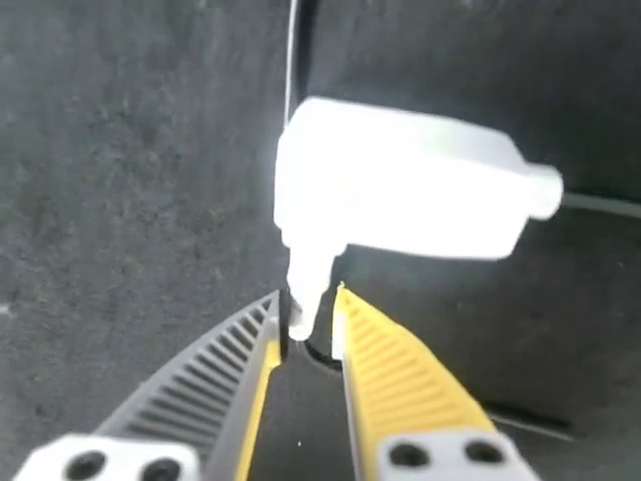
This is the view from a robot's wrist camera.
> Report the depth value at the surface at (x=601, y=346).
14.6cm
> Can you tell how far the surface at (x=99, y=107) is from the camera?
11.1cm
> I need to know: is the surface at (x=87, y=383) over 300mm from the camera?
No
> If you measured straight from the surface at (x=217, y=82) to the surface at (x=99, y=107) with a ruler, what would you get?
3.1cm
